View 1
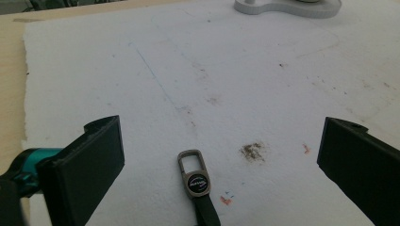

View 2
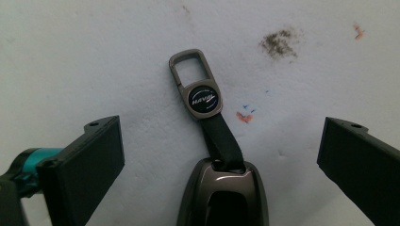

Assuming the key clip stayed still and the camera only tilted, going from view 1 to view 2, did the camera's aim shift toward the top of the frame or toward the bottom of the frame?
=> toward the bottom of the frame
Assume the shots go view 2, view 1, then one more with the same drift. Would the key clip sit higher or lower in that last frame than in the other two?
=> lower
